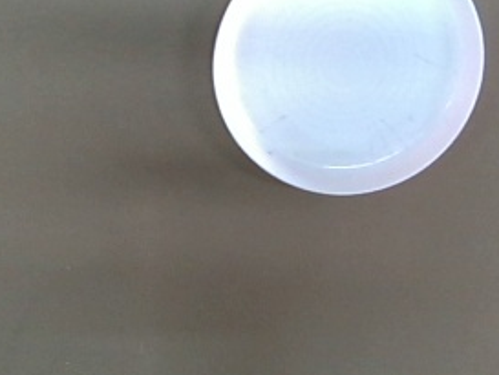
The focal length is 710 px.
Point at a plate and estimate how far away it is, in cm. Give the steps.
Location: (348, 61)
Edges: (212, 62), (485, 62)
Size in pixels = 485 - 212 = 273 px
Real size ≈ 18.7 cm
Depth = focal length · real size / size in pixels = 710 · 18.7 / 273 = 48.6 cm
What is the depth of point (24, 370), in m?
0.575
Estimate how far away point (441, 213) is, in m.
0.538
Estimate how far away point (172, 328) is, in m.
0.565
